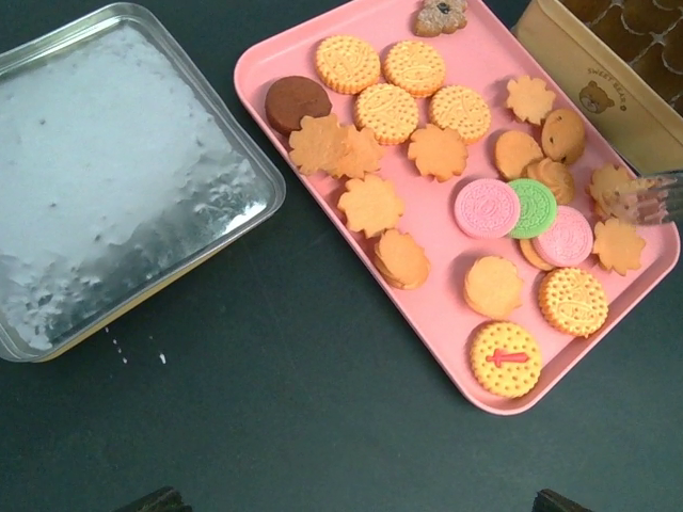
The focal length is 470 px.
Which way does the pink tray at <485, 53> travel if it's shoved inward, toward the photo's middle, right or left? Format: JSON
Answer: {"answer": "left"}
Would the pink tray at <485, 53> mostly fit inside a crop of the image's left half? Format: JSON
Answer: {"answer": "no"}
